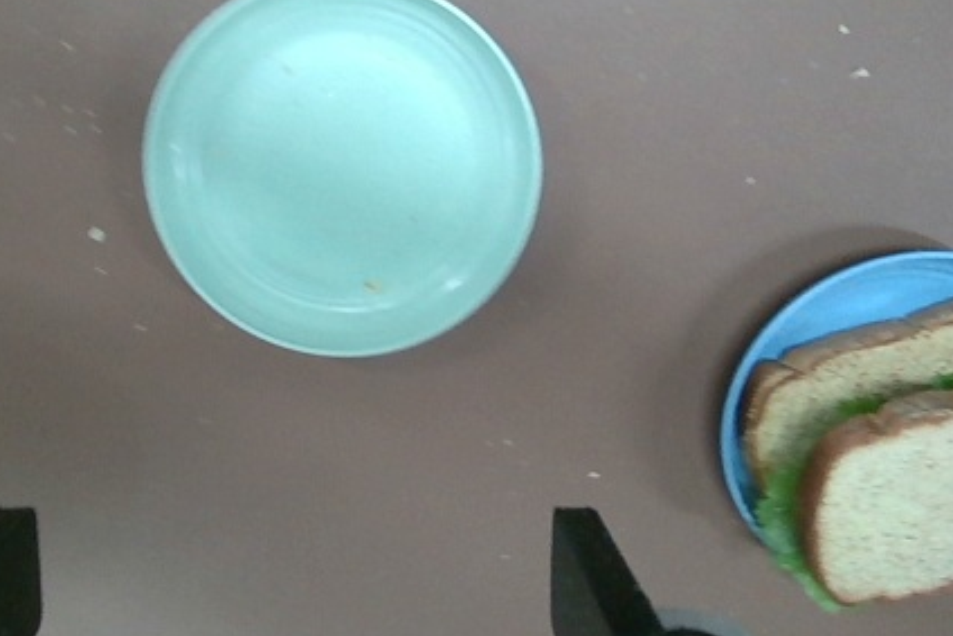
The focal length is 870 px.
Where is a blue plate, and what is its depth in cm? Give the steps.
Pixel: (342, 147)
Opposite edges: (144, 164), (540, 164)
Size in pixels = 540 - 144 = 396 px
Actual size ≈ 20.0 cm
Depth = focal length × actual size / size in pixels = 870 × 20.0 / 396 = 43.9 cm
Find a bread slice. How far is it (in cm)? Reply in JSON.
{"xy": [933, 491], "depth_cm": 42.1}
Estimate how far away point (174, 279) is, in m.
0.481
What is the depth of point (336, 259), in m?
0.470
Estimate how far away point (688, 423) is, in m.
0.490
